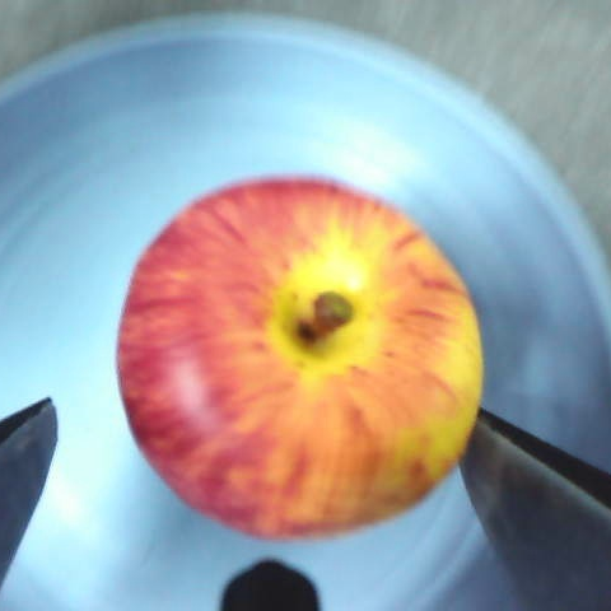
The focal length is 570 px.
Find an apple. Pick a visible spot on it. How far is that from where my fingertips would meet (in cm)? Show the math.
Where the fingertips would meet: at (261, 414), depth ≈ 13.4 cm
Apple: at (290, 358), depth ≈ 9.5 cm
Forward = object depth − fingertip depth = 9.5 − 13.4 = -3.9 cm
Right of the fingertips ≈ 0.5 cm
Down from the fingertips ≈ -1.7 cm
Distance = √(forward² + right² + down²) = √((-3.9)² + 0.5² + (-1.7)²) = 4.3 cm
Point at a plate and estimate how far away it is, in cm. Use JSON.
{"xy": [36, 191], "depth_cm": 18.1}
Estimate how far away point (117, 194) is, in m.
0.179
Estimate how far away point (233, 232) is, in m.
0.102
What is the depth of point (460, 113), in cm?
16.4
